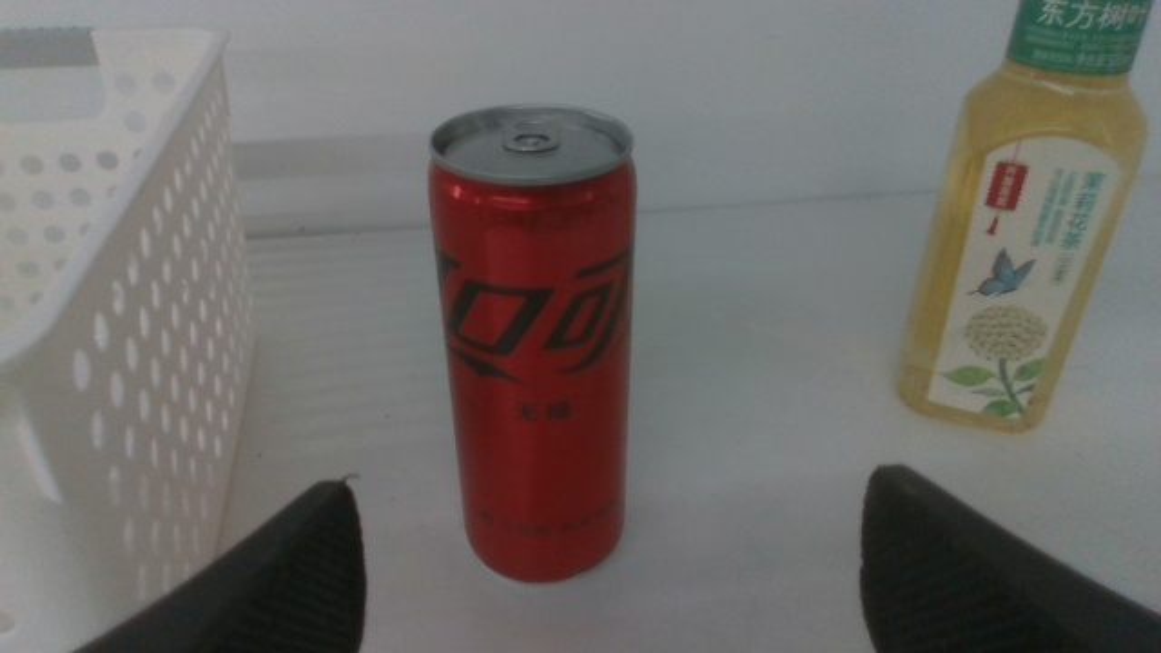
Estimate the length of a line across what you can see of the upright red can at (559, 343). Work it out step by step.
Real size ≈ 5.2 cm
Edges: (445, 343), (630, 343)
Size in the image = 630 - 445 = 185 px
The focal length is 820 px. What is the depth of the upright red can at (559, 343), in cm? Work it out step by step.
Depth = focal length × real size / size in the image = 820 × 5.2 / 185 = 23.0 cm
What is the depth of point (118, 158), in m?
0.36
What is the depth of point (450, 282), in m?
0.21
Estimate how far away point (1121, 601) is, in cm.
8.1
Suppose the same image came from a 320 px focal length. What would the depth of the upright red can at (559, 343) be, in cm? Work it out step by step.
Depth = focal length × real size / size in the image = 320 × 5.2 / 185 = 9.0 cm
